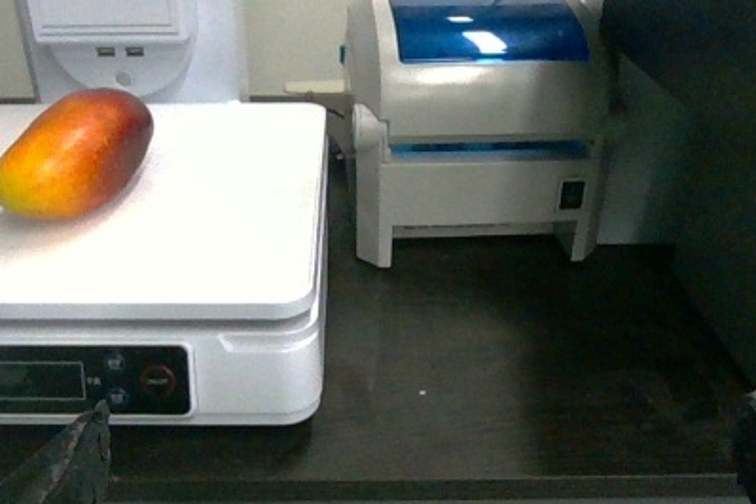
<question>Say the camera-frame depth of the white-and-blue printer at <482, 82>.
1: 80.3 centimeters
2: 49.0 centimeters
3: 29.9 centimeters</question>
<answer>2</answer>
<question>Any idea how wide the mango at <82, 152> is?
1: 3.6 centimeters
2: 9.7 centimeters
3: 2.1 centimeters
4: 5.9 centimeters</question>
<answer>4</answer>
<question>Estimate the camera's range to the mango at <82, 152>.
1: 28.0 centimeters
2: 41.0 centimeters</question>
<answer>2</answer>
